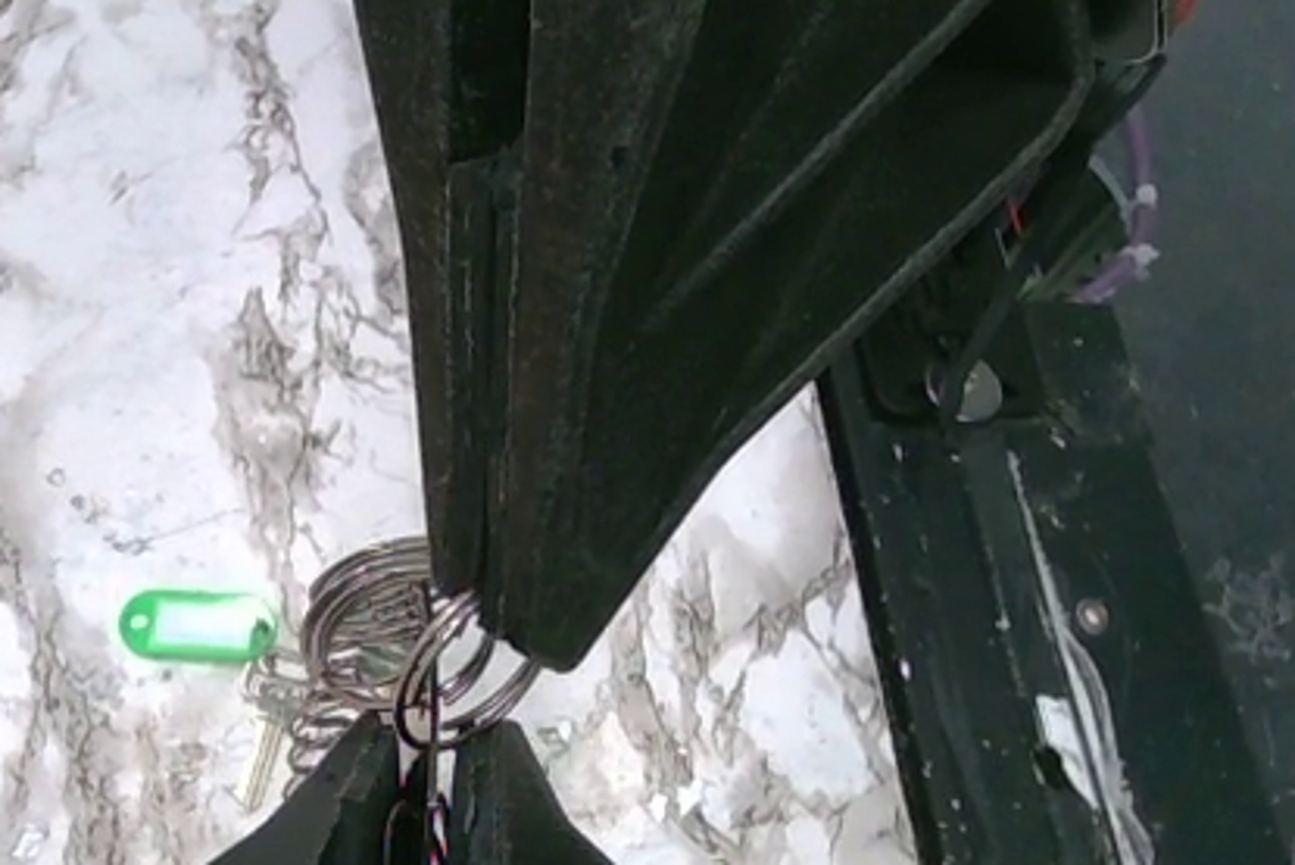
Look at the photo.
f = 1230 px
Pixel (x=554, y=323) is 287 millimeters above the work surface.
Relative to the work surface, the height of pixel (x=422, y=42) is 297 millimeters.
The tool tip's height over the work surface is 227 millimeters.
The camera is 371 millimeters above the work surface.
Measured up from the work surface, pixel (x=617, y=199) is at 299 millimeters.
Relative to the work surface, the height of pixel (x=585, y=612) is 257 millimeters.
